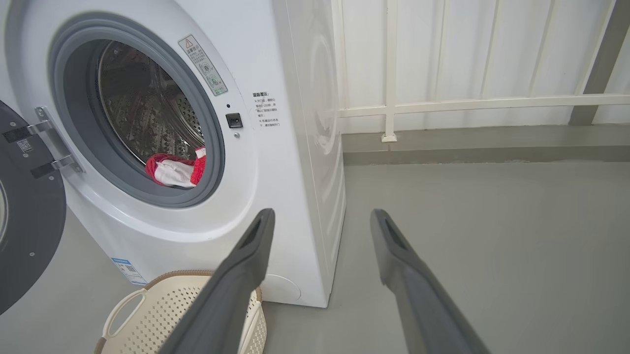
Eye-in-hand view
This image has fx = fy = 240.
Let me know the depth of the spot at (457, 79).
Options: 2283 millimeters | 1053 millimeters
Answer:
1053 millimeters
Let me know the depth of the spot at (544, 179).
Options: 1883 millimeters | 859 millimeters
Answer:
859 millimeters
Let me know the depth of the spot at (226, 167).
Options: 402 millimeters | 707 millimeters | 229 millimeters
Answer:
402 millimeters
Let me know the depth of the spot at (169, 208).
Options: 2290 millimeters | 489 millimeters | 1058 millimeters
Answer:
489 millimeters
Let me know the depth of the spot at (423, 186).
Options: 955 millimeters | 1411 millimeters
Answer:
955 millimeters
